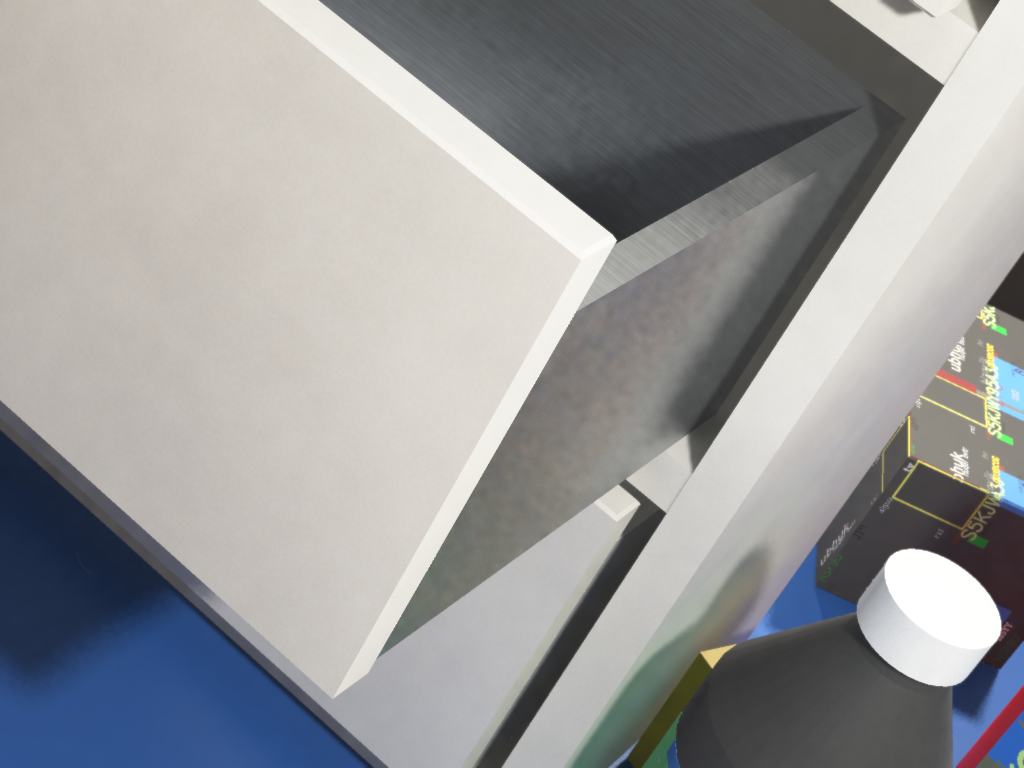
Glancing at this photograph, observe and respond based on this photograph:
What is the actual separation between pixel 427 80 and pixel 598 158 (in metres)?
0.052

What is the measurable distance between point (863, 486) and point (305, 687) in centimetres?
24.6

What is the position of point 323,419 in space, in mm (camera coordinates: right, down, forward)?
(-35, 7, 424)

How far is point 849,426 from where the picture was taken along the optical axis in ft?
2.015

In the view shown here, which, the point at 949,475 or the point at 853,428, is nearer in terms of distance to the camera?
the point at 853,428

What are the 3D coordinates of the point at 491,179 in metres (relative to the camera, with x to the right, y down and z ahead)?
(-0.003, -0.035, 0.387)

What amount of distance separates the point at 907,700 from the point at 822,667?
0.068 feet

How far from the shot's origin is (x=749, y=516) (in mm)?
577

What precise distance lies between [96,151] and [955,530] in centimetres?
42.4

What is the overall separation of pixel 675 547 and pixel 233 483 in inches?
6.20

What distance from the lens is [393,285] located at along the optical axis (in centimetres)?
40.5

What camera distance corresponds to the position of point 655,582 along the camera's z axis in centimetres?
57.3

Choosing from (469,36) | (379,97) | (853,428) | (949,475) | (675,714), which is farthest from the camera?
(949,475)

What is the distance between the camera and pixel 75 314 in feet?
1.477

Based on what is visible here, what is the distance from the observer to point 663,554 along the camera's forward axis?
0.569 meters

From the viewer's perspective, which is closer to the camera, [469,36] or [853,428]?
[469,36]

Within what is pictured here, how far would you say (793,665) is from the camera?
532mm

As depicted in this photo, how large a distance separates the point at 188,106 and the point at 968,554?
1.435 ft

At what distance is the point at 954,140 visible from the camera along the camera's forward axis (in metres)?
0.492

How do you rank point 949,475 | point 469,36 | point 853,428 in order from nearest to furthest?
point 469,36 → point 853,428 → point 949,475

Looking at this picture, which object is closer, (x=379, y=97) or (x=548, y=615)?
(x=379, y=97)

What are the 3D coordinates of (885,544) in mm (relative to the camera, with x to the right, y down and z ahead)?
(128, 55, 785)

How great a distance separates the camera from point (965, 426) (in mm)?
792
